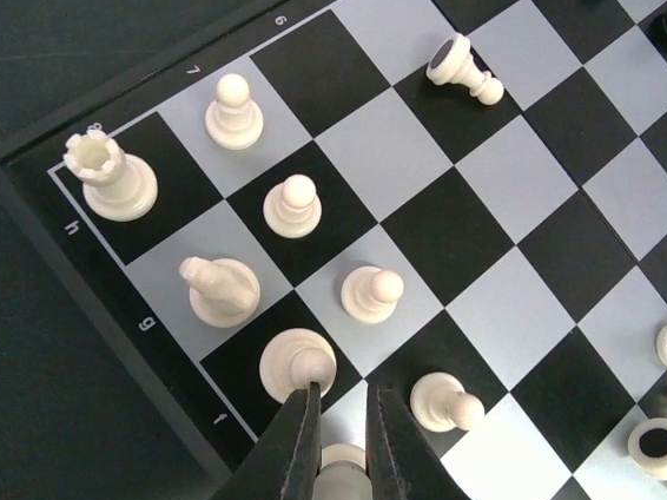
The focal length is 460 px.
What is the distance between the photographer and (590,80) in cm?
15.9

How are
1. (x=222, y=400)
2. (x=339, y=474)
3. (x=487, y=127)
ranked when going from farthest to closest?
(x=487, y=127) > (x=222, y=400) > (x=339, y=474)

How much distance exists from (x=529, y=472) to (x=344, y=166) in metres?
0.10

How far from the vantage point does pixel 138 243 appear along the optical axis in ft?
0.40

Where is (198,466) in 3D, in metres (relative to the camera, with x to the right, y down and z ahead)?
(-0.039, 0.062, 0.131)

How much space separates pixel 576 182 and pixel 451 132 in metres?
0.05

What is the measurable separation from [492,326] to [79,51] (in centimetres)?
15.2

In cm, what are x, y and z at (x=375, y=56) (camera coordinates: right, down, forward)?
(1.3, -6.1, 14.5)

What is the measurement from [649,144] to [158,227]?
16.4 cm

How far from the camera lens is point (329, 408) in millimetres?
124

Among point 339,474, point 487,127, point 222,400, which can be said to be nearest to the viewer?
point 339,474

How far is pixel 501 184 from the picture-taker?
0.14 m

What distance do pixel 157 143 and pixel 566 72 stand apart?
0.446ft

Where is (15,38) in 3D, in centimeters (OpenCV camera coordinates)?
(-9.7, -6.5, 14.2)

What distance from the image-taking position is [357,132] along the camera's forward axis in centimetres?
13.9

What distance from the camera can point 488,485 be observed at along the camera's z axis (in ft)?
0.42

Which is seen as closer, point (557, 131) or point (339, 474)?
point (339, 474)

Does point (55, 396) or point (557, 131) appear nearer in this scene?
point (55, 396)

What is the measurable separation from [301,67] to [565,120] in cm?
9.0

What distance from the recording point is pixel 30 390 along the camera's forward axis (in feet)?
0.42

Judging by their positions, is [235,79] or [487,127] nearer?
[235,79]

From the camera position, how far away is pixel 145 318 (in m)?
0.12

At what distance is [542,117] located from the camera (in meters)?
0.15
